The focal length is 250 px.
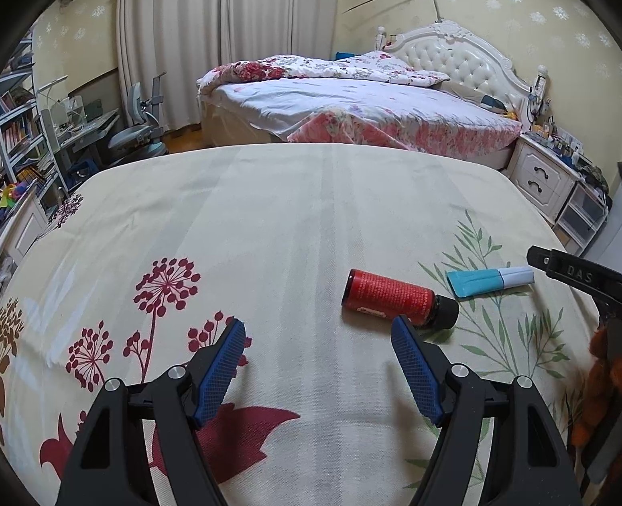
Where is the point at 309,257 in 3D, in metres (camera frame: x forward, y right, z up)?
(0.177, -0.001, -0.003)

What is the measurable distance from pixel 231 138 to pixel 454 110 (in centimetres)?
113.3

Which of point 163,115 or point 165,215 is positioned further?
point 163,115

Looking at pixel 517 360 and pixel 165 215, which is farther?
pixel 165 215

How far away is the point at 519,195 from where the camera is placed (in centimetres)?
26.5

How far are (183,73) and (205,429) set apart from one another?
2.784 metres

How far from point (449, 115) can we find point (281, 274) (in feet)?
3.128

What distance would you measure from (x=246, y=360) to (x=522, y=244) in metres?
0.280

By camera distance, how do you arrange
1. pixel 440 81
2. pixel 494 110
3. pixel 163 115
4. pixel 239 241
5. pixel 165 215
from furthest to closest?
1. pixel 163 115
2. pixel 440 81
3. pixel 494 110
4. pixel 165 215
5. pixel 239 241

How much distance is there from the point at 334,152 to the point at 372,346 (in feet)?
0.838

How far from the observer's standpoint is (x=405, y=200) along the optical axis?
0.762ft

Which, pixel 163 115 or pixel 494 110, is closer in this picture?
pixel 494 110

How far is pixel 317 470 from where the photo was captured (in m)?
0.082

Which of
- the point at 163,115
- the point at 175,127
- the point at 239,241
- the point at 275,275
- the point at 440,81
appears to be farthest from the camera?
the point at 175,127

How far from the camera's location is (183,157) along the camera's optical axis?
1.011 feet

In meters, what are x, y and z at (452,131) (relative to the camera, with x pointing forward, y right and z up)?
(0.714, 0.515, 0.450)

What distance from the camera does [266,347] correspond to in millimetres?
129

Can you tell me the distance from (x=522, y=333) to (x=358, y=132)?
0.472 metres

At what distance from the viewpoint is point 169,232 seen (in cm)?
19.5

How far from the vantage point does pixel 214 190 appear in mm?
240

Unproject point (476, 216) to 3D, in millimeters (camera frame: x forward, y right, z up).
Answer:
(220, 177, 40)

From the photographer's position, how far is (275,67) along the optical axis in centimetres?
94.1

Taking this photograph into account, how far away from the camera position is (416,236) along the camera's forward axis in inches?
7.69
